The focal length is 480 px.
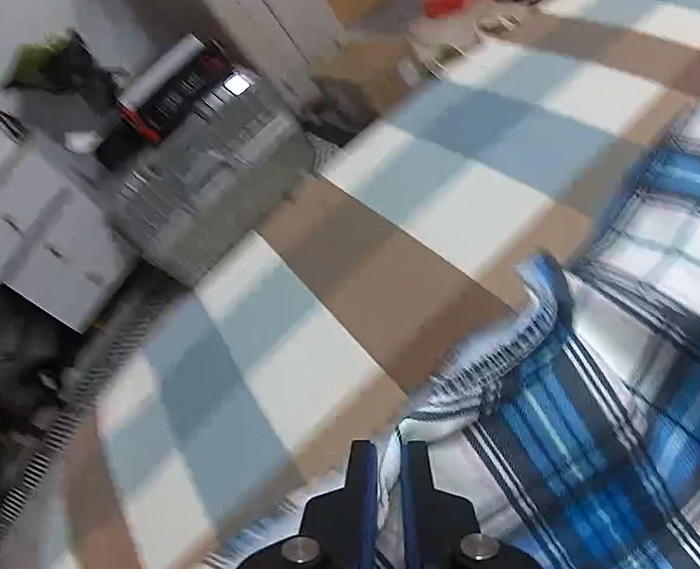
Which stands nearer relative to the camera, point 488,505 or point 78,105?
point 488,505

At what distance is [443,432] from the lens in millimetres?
137

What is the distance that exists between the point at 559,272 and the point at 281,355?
0.114 m

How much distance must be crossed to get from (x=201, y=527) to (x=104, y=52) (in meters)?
1.621

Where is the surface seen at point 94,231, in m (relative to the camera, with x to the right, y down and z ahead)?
(-0.674, -0.153, 1.124)

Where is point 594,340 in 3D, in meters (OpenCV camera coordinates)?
(0.075, 0.016, 0.133)

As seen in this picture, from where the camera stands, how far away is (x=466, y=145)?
0.222 m

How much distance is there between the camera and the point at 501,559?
0.219ft

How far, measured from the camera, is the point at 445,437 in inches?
5.37

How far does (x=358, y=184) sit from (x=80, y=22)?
5.082 ft

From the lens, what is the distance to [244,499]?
0.532 ft

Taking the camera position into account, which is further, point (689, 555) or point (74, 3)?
point (74, 3)

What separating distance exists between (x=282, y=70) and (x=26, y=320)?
98.9 centimetres

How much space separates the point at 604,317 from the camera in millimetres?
134

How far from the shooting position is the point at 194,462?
0.606 feet

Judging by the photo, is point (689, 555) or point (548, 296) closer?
point (689, 555)

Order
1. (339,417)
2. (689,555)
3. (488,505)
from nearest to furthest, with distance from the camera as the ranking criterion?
1. (689,555)
2. (488,505)
3. (339,417)

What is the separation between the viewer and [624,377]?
122 mm

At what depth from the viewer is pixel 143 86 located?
2.766ft

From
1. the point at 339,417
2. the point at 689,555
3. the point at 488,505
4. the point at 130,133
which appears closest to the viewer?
the point at 689,555

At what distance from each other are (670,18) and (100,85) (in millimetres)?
1419

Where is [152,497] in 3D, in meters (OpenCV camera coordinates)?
(-0.090, 0.092, 0.184)

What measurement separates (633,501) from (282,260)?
0.187 metres
